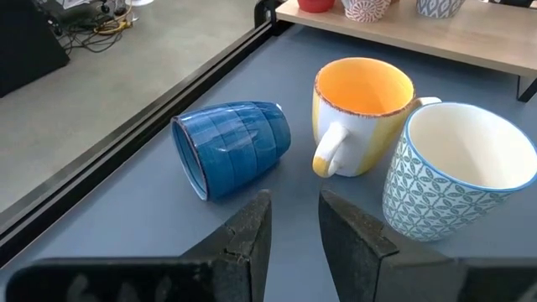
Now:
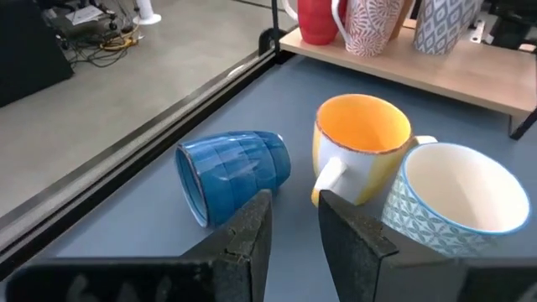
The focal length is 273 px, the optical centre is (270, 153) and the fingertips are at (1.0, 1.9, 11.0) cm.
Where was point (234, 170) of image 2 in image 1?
[232, 141]
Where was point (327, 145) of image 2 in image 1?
[327, 110]
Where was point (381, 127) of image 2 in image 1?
[383, 90]
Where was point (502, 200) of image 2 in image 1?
[510, 157]
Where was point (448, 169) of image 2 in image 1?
[453, 128]
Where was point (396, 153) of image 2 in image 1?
[399, 115]
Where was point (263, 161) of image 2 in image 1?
[261, 131]
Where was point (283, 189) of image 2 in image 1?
[283, 159]
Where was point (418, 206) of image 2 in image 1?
[422, 167]
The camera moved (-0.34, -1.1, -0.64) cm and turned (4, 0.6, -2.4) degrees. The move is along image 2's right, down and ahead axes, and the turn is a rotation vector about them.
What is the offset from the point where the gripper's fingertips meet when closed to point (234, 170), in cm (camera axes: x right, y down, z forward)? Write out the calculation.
Same point in image 1: (232, 141)
Lens distortion: small
With the camera's turn undone = (232, 141) rotated by (-4, -0.6, 2.4) degrees = (229, 158)
Shift in y = 158 − 170 = -12 px
Pixels from centre = 158 − 153 = 5 px
Depth = (focal length × move down − pixels from centre × move ahead) ÷ shift = (273 × (-1.1) − 5 × (-0.64)) ÷ (-12) = (-300.3 − (-3.2)) ÷ (-12) = -297.1 ÷ (-12) = 24.8 cm
Right of the camera = (x − centre x) × depth ÷ focal length = (234 − 270) × 24.8 ÷ 273 = -3.3 cm
Down from the camera = (y − centre y) × depth ÷ focal length = (170 − 153) × 24.8 ÷ 273 = 1.5 cm
Offset = (right, down, depth) − fingertips = (-3.3, 1.5, 24.8) − (1.0, 1.9, 11.0) = (-4.3, -0.4, 13.8) cm
If I closed now, would that point be between the fingertips? no
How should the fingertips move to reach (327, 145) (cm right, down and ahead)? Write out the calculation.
Same point in image 1: (327, 110)
Lens distortion: small
With the camera's turn undone = (327, 110) rotated by (-4, -0.6, 2.4) degrees = (325, 132)
Shift in y = 132 − 145 = -13 px
Pixels from centre = 132 − 153 = -21 px
Depth = (focal length × move down − pixels from centre × move ahead) ÷ shift = (273 × (-1.1) − (-21) × (-0.64)) ÷ (-13) = (-300.3 − 13.44) ÷ (-13) = -313.74 ÷ (-13) = 24.1 cm
Right of the camera = (x − centre x) × depth ÷ focal length = (327 − 270) × 24.1 ÷ 273 = 5.0 cm
Down from the camera = (y − centre y) × depth ÷ focal length = (145 − 153) × 24.1 ÷ 273 = -0.7 cm
Offset = (right, down, depth) − fingertips = (5.0, -0.7, 24.1) − (1.0, 1.9, 11.0) = (4.0, -2.6, 13.1) cm
If I closed now, would that point be between the fingertips? no
